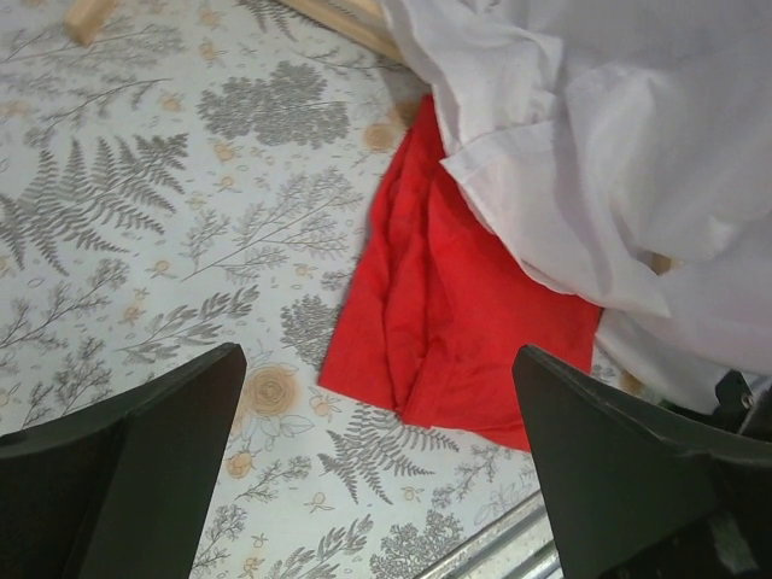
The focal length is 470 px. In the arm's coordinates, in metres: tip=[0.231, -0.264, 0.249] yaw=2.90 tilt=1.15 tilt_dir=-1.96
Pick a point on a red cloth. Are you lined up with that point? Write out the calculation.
Red cloth: pixel (440, 313)
Where the gripper would land, going straight down: (282, 390)
Error right in the image: about 0.125 m
Error up in the image: about 0.067 m
Image right, in the arm's axes = (cos(yaw), sin(yaw)) = (cos(2.90), sin(2.90)) = (-0.971, 0.239)
Image up, in the arm's axes = (-sin(yaw), cos(yaw)) = (-0.239, -0.971)
Move = error right * image right + error up * image up = 0.125 * (-0.971, 0.239) + 0.067 * (-0.239, -0.971) = (-0.137, -0.035) m
Goal = tip + move = (0.231, -0.264) + (-0.137, -0.035) = (0.094, -0.299) m
Length of the move = sqrt((-0.137)^2 + (-0.035)^2) = 0.141 m
Lined up (within 0.02 m)? 0.141 >= 0.02, so no
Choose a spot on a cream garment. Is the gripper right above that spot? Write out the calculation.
Cream garment: pixel (607, 123)
Where the gripper would land, going straight down: (282, 390)
Error right in the image: about 0.258 m
Error up in the image: about 0.233 m
Image right, in the arm's axes = (cos(yaw), sin(yaw)) = (cos(2.90), sin(2.90)) = (-0.971, 0.239)
Image up, in the arm's axes = (-sin(yaw), cos(yaw)) = (-0.239, -0.971)
Move = error right * image right + error up * image up = 0.258 * (-0.971, 0.239) + 0.233 * (-0.239, -0.971) = (-0.306, -0.165) m
Goal = tip + move = (0.231, -0.264) + (-0.306, -0.165) = (-0.075, -0.429) m
Length of the move = sqrt((-0.306)^2 + (-0.165)^2) = 0.348 m
Lined up (within 0.02 m)? 0.348 >= 0.02, so no
